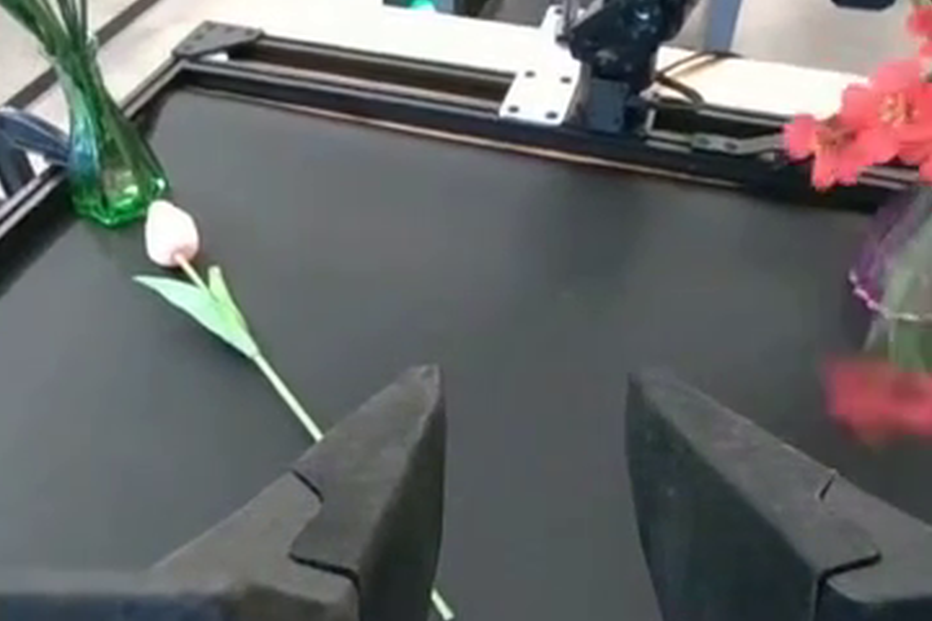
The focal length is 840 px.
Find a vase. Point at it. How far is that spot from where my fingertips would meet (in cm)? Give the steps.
Where the fingertips would meet: at (546, 412), depth ≈ 11.0 cm
Vase: at (115, 177), depth ≈ 58.0 cm
Ahead = object depth - fingertip depth = 58.0 - 11.0 = 47.0 cm
Right of the fingertips ≈ -25.5 cm
Down from the fingertips ≈ -8.1 cm
Total distance = √(ahead² + right² + down²) = √(47.0² + (-25.5)² + (-8.1)²) = 54.1 cm
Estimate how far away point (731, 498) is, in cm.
7.3
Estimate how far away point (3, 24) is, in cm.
264.0
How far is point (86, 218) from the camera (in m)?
0.594
